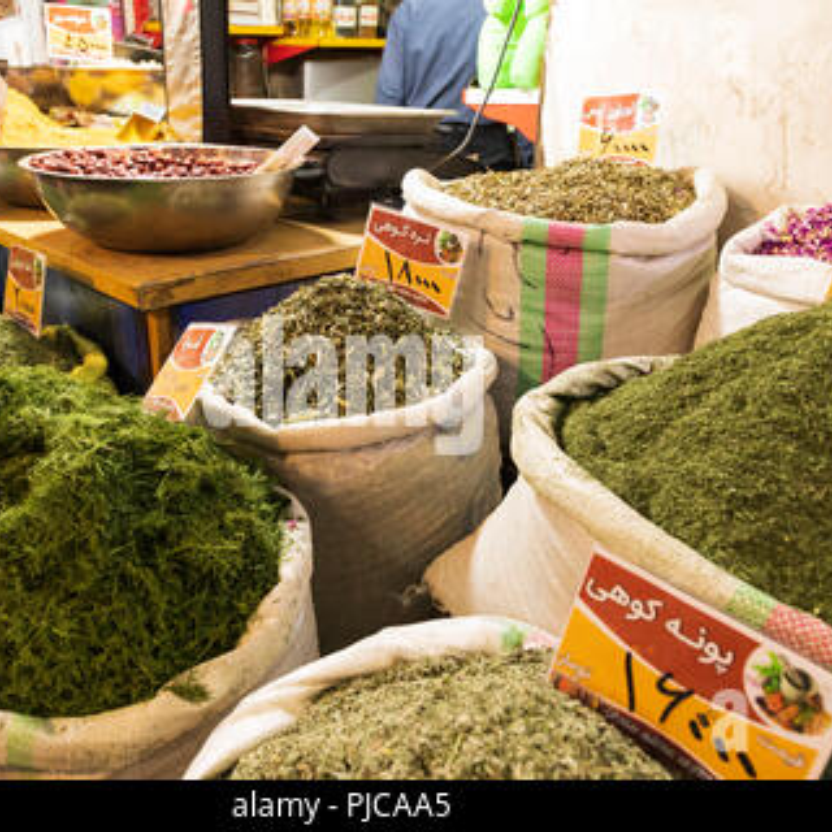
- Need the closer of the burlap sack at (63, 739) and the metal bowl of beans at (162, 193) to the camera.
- The burlap sack
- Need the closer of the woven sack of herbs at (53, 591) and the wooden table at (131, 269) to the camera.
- The woven sack of herbs
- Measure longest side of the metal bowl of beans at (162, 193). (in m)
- 0.360 m
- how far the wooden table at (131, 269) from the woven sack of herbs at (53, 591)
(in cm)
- 63.1 cm
